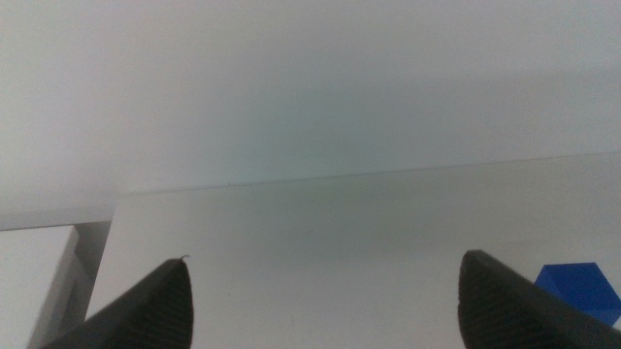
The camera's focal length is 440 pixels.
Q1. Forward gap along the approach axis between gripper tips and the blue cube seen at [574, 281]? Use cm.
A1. 22.6 cm.

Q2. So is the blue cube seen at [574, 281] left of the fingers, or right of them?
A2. Right.

